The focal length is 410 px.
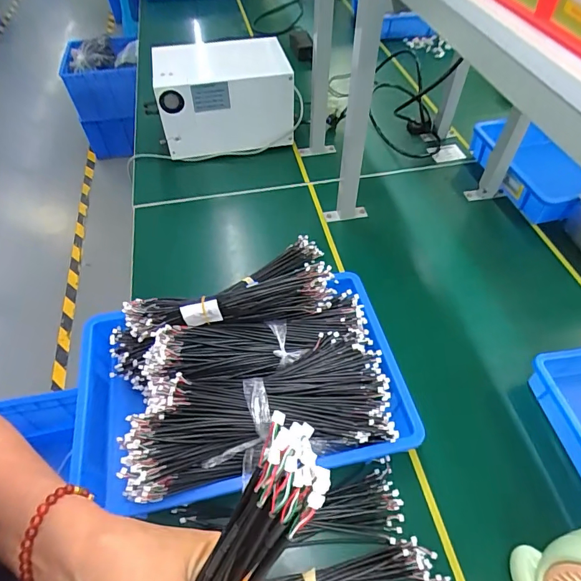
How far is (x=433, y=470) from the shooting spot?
0.68m

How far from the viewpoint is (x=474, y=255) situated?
856mm

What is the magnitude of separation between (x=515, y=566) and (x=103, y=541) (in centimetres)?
48.9

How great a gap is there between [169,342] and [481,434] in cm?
50.8

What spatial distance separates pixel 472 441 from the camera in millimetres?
667

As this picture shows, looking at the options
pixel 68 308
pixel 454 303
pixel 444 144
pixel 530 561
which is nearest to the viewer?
pixel 530 561

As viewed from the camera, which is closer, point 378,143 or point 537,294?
point 537,294

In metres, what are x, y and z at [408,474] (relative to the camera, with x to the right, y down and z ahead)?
(0.159, 0.248, 0.558)

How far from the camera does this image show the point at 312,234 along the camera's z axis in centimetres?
90.0

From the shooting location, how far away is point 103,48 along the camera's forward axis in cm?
162.3

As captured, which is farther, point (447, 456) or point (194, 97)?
point (194, 97)

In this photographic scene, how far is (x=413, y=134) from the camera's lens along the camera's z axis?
104.1 cm

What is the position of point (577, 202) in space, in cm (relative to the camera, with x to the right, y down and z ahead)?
(56.1, -17.1, 80.8)

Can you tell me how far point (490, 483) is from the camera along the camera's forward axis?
0.62 meters

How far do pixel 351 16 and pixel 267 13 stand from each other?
0.27 meters

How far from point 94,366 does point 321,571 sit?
419 millimetres

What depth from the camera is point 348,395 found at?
1.699ft

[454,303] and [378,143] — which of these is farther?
[378,143]

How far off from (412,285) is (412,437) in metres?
0.38

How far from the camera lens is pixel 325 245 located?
0.90 metres

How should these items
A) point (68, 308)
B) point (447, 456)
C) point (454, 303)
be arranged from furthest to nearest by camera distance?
point (68, 308) > point (454, 303) > point (447, 456)

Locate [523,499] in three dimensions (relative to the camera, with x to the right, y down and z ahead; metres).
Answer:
(0.325, 0.292, 0.577)

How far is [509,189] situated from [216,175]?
2.096 feet
